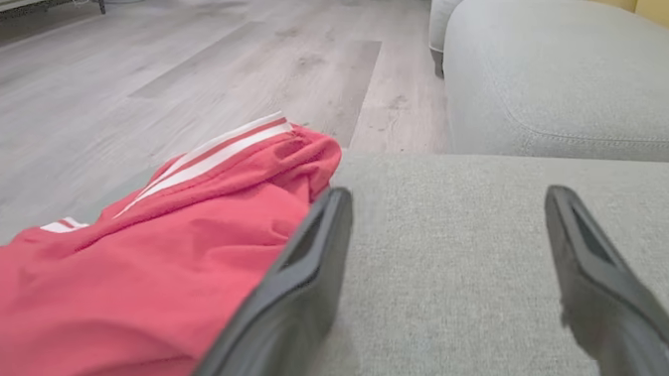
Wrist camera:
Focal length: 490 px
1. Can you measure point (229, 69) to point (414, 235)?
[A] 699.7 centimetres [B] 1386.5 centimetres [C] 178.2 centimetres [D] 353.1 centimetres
[C]
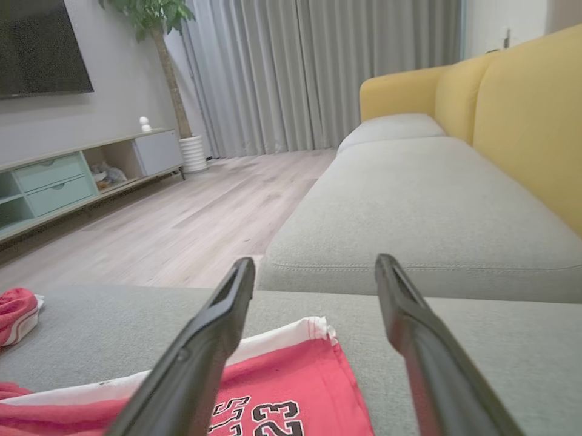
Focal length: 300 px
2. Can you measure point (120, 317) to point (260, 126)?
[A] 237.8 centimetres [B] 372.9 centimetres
[B]
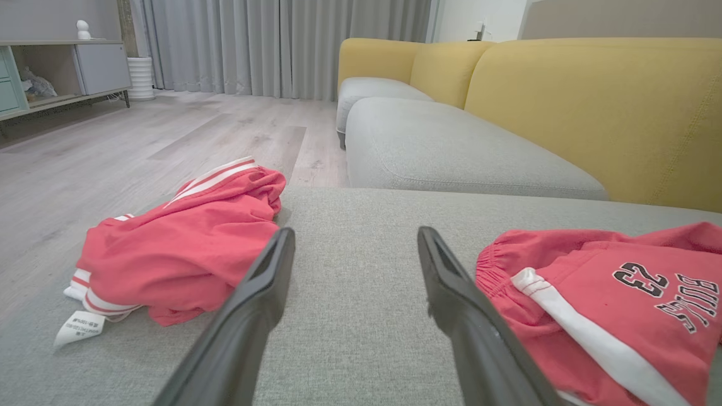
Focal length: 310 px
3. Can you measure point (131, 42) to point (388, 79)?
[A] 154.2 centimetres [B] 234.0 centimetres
[B]
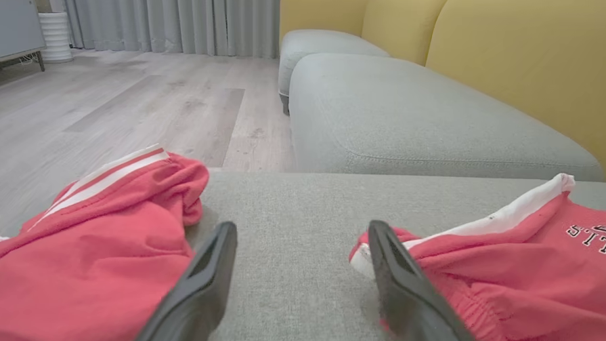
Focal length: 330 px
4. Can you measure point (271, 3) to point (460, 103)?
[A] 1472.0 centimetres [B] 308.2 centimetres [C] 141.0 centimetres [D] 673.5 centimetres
[B]
